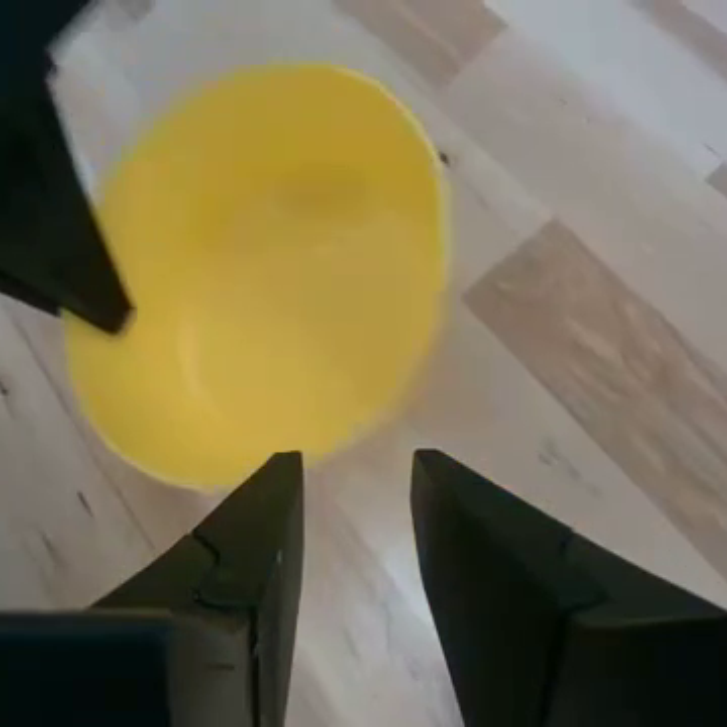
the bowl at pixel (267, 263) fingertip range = 4.8 inches
